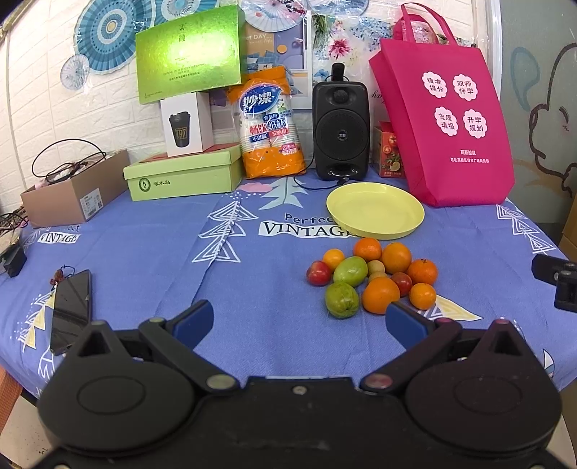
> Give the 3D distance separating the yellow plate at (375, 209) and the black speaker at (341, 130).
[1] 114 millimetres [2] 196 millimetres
2
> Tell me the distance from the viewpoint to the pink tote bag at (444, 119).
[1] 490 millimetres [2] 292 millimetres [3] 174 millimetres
1
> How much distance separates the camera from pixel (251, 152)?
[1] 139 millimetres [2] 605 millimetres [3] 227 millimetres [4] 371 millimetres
2
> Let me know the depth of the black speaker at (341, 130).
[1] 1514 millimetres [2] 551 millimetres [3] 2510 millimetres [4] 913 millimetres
2
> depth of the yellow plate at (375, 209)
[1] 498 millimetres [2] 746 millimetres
1
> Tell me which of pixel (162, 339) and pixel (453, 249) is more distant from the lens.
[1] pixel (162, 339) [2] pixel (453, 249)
2
